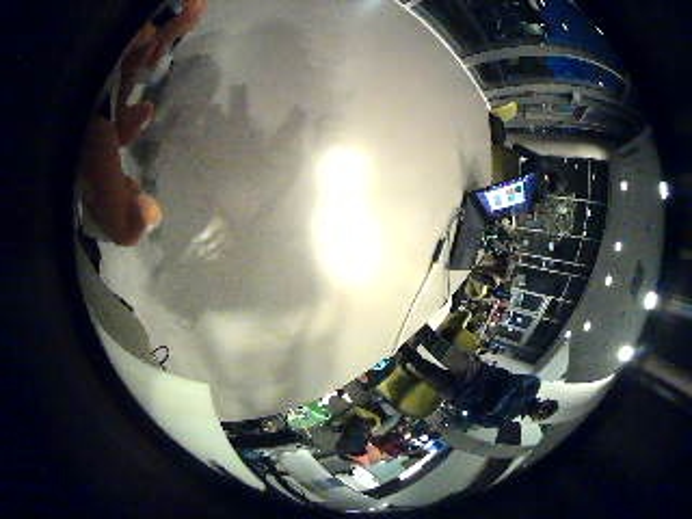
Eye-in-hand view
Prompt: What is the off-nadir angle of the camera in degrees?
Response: 38 deg

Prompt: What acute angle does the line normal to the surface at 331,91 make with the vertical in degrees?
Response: 0 deg

